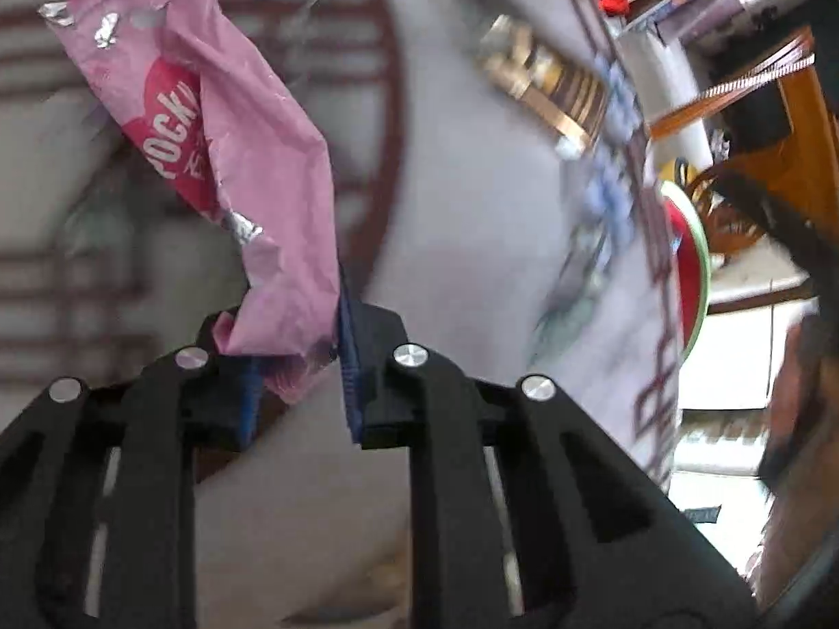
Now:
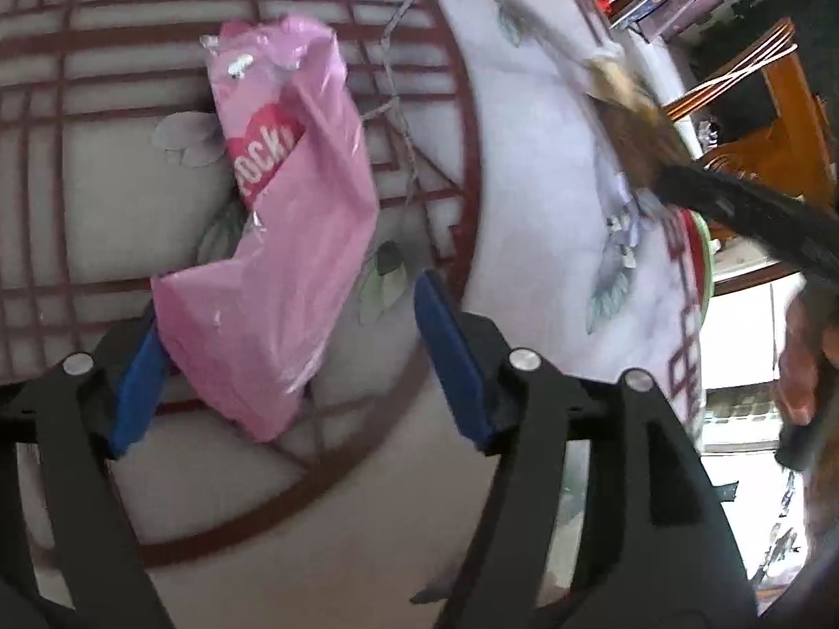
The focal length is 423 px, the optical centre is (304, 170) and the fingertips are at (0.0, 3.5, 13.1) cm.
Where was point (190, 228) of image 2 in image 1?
[57, 208]
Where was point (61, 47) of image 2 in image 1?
out of view
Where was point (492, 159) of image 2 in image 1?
[418, 151]
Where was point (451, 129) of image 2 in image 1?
[369, 115]
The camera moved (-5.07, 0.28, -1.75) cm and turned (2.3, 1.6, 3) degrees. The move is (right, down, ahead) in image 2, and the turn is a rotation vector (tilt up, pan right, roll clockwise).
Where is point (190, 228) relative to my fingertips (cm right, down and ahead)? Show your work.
Match in image 1: (57, 208)
Lens distortion: too large to triangulate
Depth by eye ≈ 14.7 cm
Right of the camera ≈ -4.1 cm
Down from the camera ≈ 2.1 cm
From the fingertips = (right, down, depth) - fingertips = (-4.1, 2.1, 14.7) - (0.0, 3.5, 13.1) = (-4.1, -1.4, 1.6) cm
Between the fingers? no
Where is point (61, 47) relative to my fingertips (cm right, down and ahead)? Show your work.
Match in image 1: out of view, so can't triangulate
Depth by eye ≈ 15.2 cm
Right of the camera ≈ -10.3 cm
Down from the camera ≈ -5.2 cm
From the fingertips = (right, down, depth) - fingertips = (-10.3, -5.2, 15.2) - (0.0, 3.5, 13.1) = (-10.3, -8.7, 2.1) cm
Between the fingers? no
